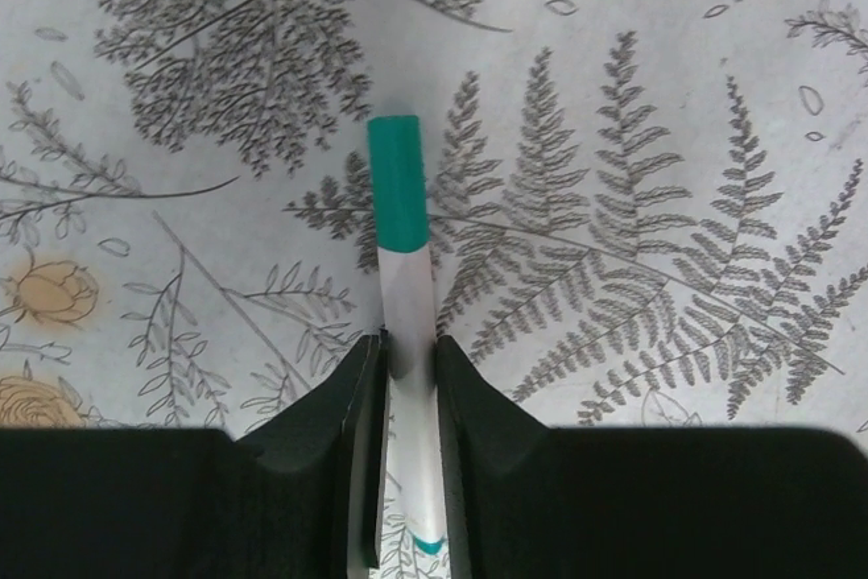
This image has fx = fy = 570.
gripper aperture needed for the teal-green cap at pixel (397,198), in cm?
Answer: 1.2 cm
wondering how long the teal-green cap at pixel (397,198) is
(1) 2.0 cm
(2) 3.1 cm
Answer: 2
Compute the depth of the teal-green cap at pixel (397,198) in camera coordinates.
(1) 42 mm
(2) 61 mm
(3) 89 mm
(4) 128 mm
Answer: 4
